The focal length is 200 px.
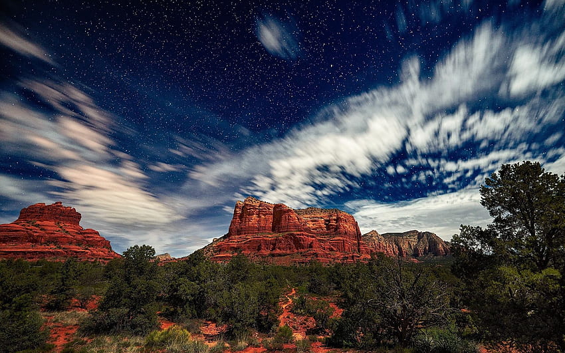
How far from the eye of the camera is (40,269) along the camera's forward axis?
3547 cm

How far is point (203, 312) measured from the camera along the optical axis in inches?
869

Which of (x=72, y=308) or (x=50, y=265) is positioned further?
(x=50, y=265)

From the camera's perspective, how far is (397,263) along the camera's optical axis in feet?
40.1

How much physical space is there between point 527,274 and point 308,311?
75.2ft

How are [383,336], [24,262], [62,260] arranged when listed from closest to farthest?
[383,336] → [24,262] → [62,260]

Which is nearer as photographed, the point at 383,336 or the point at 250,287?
the point at 383,336

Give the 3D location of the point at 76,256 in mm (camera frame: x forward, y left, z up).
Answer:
(72562, 73143, -28503)

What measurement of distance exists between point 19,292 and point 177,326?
1111 centimetres

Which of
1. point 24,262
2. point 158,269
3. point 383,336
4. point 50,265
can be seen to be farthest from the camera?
point 50,265

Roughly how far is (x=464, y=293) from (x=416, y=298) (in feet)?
9.49

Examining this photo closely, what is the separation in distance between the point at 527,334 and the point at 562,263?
3391 millimetres

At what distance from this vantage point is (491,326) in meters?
8.48

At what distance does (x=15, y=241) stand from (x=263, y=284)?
117529mm

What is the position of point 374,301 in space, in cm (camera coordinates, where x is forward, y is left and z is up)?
(1188, -534, -725)

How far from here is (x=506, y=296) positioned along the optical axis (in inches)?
324

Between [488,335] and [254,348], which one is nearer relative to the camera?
[488,335]

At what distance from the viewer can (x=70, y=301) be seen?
24.0 m

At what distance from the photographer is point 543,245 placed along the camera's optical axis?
28.4 feet

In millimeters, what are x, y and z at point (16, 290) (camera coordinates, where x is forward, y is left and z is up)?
(14523, 18836, -8062)

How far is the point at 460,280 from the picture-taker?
11.9 meters

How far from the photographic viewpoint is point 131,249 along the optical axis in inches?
750

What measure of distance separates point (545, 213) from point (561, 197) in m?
1.00
